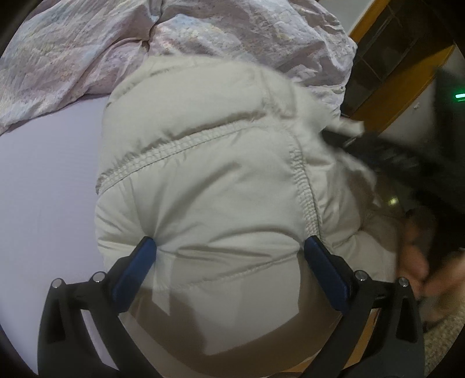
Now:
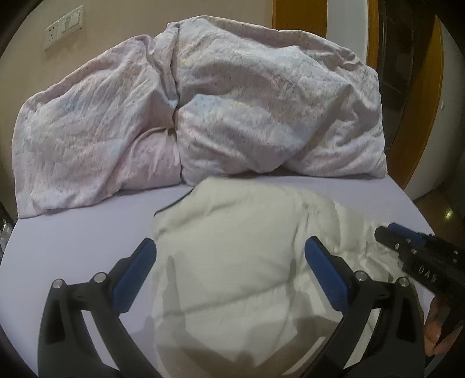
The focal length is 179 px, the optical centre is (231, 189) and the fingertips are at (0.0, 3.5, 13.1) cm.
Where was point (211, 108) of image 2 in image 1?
[189, 26]
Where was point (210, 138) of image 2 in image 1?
[181, 51]
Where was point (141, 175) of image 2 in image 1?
[109, 78]
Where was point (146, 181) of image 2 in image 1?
[112, 84]
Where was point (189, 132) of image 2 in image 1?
[162, 43]
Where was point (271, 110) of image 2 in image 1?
[242, 40]
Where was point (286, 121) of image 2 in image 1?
[253, 51]
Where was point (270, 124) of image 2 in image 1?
[238, 50]
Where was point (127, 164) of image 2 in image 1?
[98, 68]
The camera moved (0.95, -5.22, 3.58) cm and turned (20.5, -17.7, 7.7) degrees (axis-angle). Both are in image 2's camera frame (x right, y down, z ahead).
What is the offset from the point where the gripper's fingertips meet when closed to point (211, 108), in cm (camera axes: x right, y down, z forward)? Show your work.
Same point in image 1: (189, 26)
Lens distortion: too large to triangulate
Depth ≈ 29.9 cm
Right of the camera ≈ -3.7 cm
Down from the camera ≈ -14.7 cm
From the fingertips = (right, down, depth) - fingertips = (-3.7, -14.7, 29.9) - (0.0, 3.5, 13.1) = (-3.7, -18.2, 16.8) cm
Between the fingers? no
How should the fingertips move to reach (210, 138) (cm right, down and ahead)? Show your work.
Same point in image 1: (181, 51)
Lens distortion: too large to triangulate
Depth ≈ 30.8 cm
Right of the camera ≈ -3.8 cm
Down from the camera ≈ -9.1 cm
From the fingertips = (right, down, depth) - fingertips = (-3.8, -9.1, 30.8) - (0.0, 3.5, 13.1) = (-3.8, -12.6, 17.7) cm
Between the fingers? no
